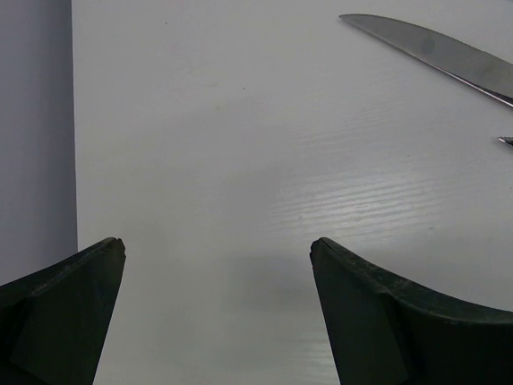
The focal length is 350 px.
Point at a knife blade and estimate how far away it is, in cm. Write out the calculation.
Pixel: (468, 64)
Edges: (425, 63), (440, 33)
Span in the image = sqrt((440 - 425)**2 + (63 - 33)**2) = 34 px
True span ~ 1.8 cm
Distance from the camera = focal length * true span / span in the image = 350 * 1.8 / 34 = 18.5 cm
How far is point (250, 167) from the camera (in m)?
0.244
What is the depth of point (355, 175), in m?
0.212
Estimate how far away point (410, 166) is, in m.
0.198
